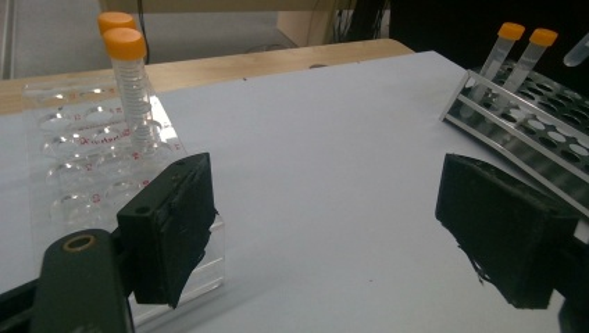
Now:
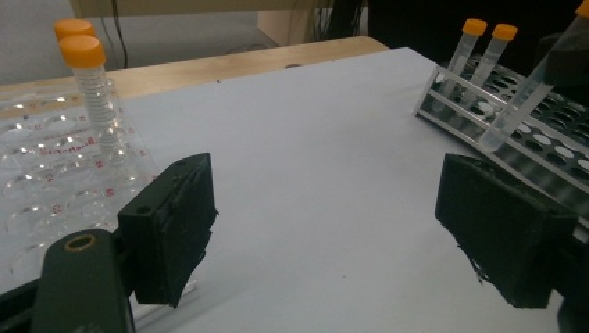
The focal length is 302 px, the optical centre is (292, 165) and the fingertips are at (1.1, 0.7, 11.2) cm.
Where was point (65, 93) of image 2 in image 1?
[102, 85]
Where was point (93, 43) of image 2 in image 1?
[135, 36]
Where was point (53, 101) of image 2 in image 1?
[90, 93]
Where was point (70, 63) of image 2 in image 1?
[112, 54]
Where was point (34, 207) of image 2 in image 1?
[73, 195]
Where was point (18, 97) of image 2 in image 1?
[57, 88]
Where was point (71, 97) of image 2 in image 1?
[108, 89]
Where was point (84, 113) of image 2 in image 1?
[120, 105]
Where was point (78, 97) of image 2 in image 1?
[114, 89]
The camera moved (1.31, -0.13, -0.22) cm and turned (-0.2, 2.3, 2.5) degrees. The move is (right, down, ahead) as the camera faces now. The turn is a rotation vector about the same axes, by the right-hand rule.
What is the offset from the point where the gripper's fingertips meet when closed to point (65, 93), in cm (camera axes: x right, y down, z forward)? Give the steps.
Same point in image 1: (102, 85)
Lens distortion: small
Corrected for the turn = (102, 85) rotated by (0.2, -2.3, -2.5) degrees = (81, 91)
Disparity in x = 81 − 65 = 16 px
Pixels from centre = 81 − 292 = -211 px
Depth = (focal length × move right − pixels from centre × move ahead) / disparity = (302 × 1.31 − (-211) × (-0.22)) / 16 = (395.62 − 46.42) / 16 = 349.2 / 16 = 21.8 cm
Right of the camera ≈ -16.5 cm
Down from the camera ≈ -5.3 cm
From the fingertips = (right, down, depth) − fingertips = (-16.5, -5.3, 21.8) − (1.1, 0.7, 11.2) = (-17.6, -6.0, 10.6) cm
Would the fingertips close on that exact spot? no
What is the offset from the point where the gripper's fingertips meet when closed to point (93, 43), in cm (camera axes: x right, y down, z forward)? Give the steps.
Same point in image 1: (135, 36)
Lens distortion: small
Corrected for the turn = (135, 36) rotated by (0.2, -2.3, -2.5) degrees = (113, 39)
Disparity in x = 113 − 93 = 20 px
Pixels from centre = 113 − 292 = -179 px
Depth = (focal length × move right − pixels from centre × move ahead) / disparity = (302 × 1.31 − (-179) × (-0.22)) / 20 = (395.62 − 39.38) / 20 = 356.24 / 20 = 17.8 cm
Right of the camera = (x − centre x) × depth / focal length = (93 − 292) × 17.8 / 302 = -11.7 cm
Down from the camera = (y − centre y) × depth / focal length = (43 − 165) × 17.8 / 302 = -7.2 cm
From the fingertips = (right, down, depth) − fingertips = (-11.7, -7.2, 17.8) − (1.1, 0.7, 11.2) = (-12.8, -7.9, 6.6) cm
Would the fingertips close on that exact spot? no
